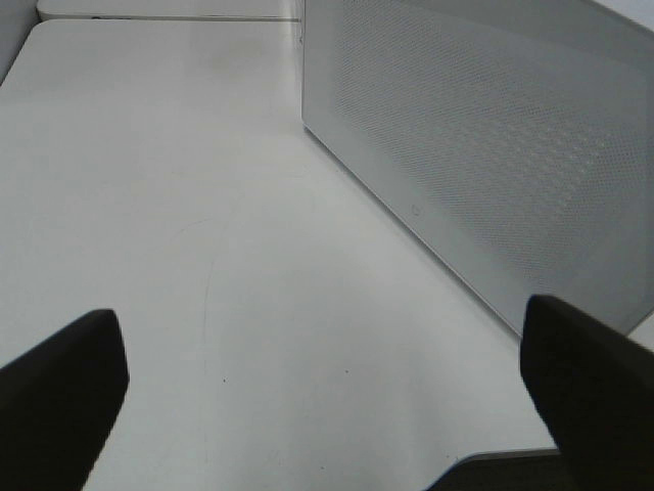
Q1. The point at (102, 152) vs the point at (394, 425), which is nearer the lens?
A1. the point at (394, 425)

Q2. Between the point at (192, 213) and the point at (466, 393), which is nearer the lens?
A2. the point at (466, 393)

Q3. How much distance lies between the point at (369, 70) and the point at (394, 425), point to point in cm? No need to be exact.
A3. 27 centimeters

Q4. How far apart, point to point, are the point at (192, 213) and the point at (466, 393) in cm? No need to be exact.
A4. 28 centimeters

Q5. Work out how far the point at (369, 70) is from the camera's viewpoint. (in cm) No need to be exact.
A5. 40 centimeters

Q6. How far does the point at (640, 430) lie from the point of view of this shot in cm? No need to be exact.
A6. 8 centimeters

